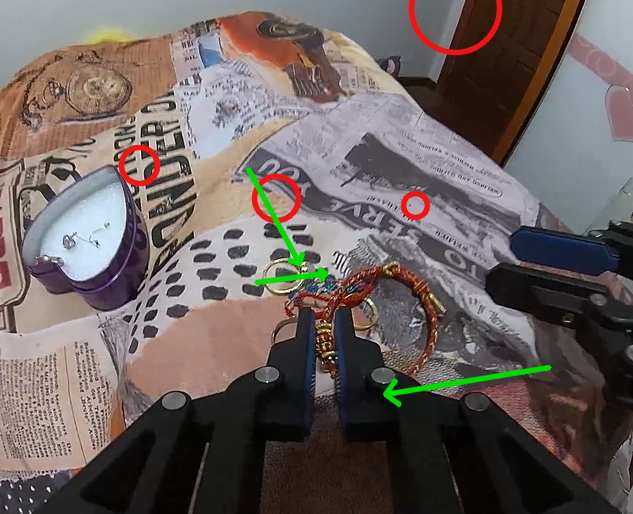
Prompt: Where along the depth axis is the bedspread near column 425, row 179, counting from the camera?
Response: 24.6 cm

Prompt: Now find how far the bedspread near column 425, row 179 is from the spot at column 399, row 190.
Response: 4.8 cm

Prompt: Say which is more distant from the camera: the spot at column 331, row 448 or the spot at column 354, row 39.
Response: the spot at column 354, row 39

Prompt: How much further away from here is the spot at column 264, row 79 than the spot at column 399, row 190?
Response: 15.3 cm

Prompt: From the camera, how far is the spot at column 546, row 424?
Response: 8.7 cm

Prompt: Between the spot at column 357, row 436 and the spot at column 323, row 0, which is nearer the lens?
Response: the spot at column 357, row 436

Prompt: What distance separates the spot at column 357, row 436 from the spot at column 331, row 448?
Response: 3.7 cm

